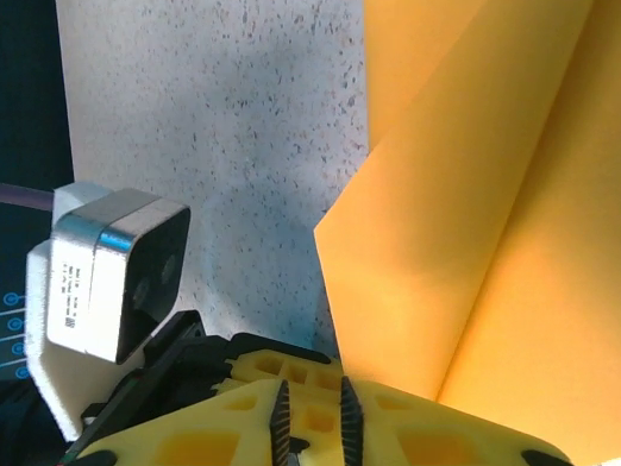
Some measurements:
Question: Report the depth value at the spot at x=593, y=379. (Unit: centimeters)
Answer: 11.2

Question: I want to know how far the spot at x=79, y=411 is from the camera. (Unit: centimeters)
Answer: 14.9

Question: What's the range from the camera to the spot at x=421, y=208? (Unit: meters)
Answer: 0.110

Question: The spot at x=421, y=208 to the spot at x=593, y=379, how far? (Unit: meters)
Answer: 0.059

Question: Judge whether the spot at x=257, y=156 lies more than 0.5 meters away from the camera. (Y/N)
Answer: N.

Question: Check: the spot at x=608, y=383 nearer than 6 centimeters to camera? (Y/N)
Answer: N.

